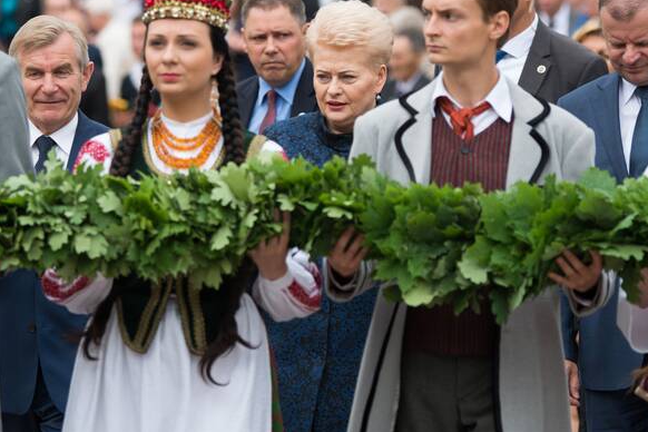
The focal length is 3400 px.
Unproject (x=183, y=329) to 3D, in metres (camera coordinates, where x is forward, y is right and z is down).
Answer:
(9.67, -0.40, 0.32)

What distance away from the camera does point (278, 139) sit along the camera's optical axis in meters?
11.5

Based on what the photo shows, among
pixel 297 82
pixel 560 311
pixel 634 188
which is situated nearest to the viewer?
pixel 634 188

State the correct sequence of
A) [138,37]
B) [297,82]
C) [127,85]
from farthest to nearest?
[127,85] > [138,37] > [297,82]

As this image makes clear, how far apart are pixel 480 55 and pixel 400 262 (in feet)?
3.42

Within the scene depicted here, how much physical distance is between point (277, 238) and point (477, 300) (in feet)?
1.89

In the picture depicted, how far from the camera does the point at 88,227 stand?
9.13 meters

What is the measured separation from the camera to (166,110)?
10183 millimetres

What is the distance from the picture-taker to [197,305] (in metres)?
9.68

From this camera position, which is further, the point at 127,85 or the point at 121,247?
the point at 127,85

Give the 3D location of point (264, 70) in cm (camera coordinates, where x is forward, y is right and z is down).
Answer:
(1417, -25, -61)

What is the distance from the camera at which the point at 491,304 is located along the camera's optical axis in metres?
9.26

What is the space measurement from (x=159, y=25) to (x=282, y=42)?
4.03 m

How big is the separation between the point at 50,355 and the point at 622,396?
6.42 feet

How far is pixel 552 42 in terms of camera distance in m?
13.4

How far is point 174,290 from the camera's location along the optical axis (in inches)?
382

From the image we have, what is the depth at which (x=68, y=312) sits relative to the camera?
38.2ft

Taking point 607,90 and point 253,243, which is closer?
point 253,243

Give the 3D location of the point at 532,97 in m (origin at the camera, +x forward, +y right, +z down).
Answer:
(10.03, 0.62, -0.35)

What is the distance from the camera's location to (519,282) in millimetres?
8906

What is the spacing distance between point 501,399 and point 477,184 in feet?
2.21

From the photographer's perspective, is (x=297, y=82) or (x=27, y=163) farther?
(x=297, y=82)

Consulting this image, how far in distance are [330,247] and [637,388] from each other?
141 centimetres
